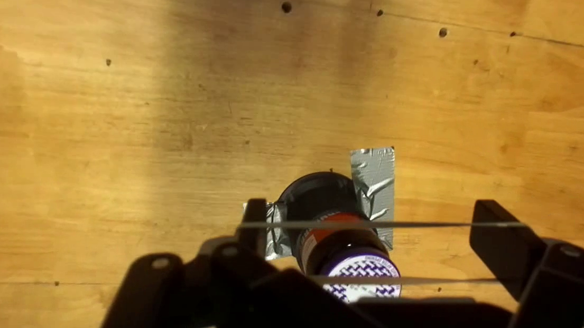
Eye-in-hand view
| camera depth of point (x=195, y=262) (cm) | 11.8 |
| point (x=185, y=126) observed depth (cm) | 37.5 |
| depth at point (x=466, y=238) (cm) | 46.3 |
| point (x=444, y=21) distance from viewpoint (cm) | 38.0 |
| point (x=476, y=106) distance to camera (cm) | 41.4 |
| depth at point (x=463, y=67) (cm) | 39.8 |
| real distance point (x=476, y=106) to point (x=344, y=164) (cm) | 15.6 |
